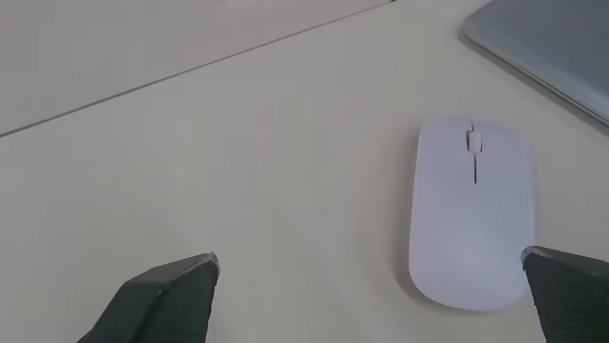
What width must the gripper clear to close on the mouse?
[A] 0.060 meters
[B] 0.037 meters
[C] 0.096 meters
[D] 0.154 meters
[A]
